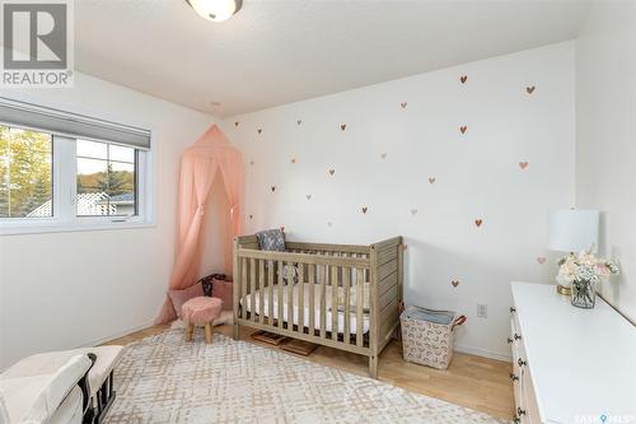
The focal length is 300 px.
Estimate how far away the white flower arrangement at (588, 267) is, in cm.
143.7
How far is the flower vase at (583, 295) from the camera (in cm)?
145.0
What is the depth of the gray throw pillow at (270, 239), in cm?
316.2
